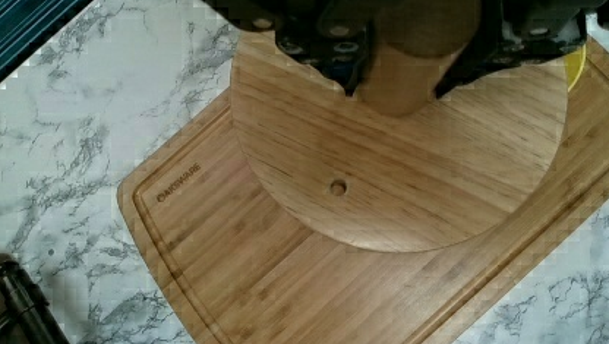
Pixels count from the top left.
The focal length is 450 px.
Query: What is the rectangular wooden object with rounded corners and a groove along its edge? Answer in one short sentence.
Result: It is a wooden cutting board.
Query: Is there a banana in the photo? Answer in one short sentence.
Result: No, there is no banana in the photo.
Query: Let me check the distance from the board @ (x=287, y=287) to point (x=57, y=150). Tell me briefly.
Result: 282 mm
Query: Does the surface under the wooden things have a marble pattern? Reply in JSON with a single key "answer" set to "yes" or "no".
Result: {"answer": "yes"}
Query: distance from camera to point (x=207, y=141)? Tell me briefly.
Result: 428 mm or so.
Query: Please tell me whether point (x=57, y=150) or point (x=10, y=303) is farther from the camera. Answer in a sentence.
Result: It would be point (x=57, y=150).
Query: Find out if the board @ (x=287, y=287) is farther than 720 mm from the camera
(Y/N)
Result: N
